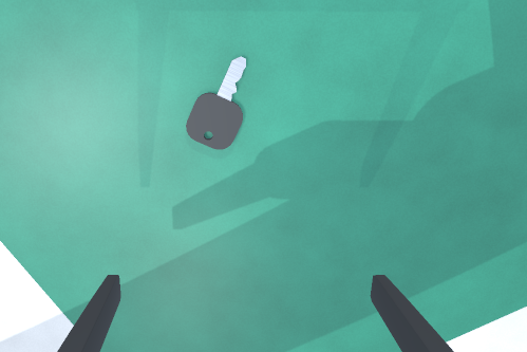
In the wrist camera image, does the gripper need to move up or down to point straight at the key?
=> It has to go up to point at the key.
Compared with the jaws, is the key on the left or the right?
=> Looks like left.
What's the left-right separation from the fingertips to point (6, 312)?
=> Probably 0.124m to the left.
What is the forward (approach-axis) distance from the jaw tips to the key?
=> About 0.039m along the axis.
